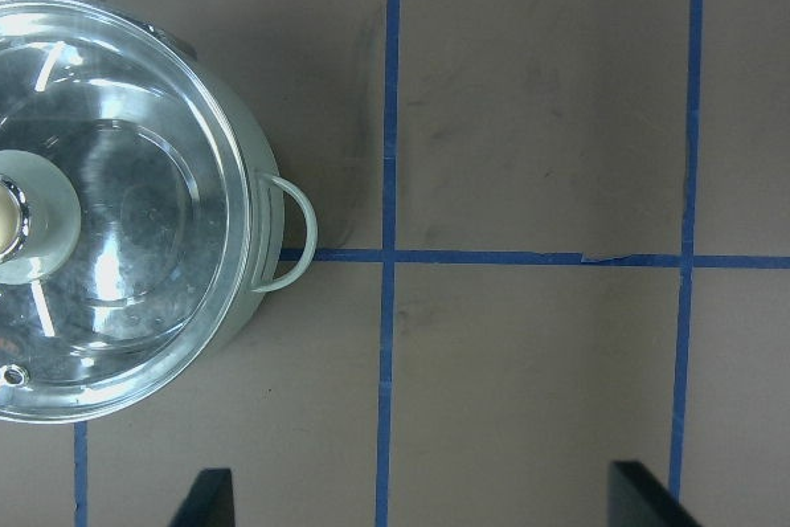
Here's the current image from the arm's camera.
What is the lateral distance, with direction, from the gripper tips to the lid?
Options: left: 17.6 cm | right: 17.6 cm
left: 17.6 cm
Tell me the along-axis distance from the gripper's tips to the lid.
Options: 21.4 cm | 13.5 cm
21.4 cm
